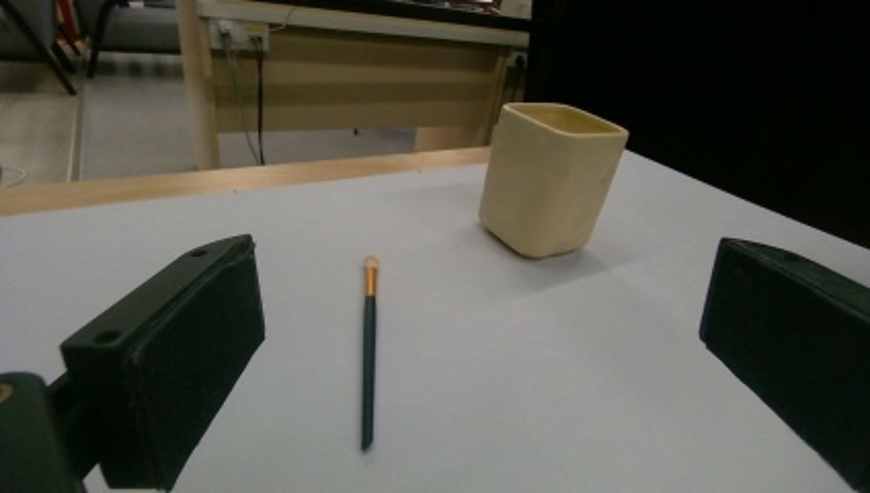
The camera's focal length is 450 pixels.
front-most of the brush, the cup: The brush.
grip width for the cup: 102 mm.
